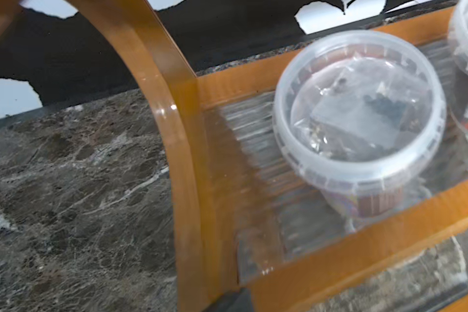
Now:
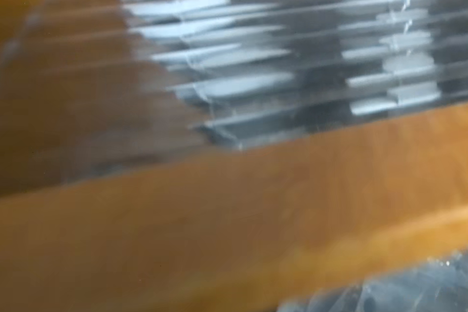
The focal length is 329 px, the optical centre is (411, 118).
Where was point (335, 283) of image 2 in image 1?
moved
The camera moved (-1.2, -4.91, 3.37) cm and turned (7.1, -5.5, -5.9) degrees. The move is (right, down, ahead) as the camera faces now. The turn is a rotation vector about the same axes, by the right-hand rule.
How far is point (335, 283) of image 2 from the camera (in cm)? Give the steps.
Match in image 1: it moved, so can't triangulate
Depth by eye ~ 4.0 cm
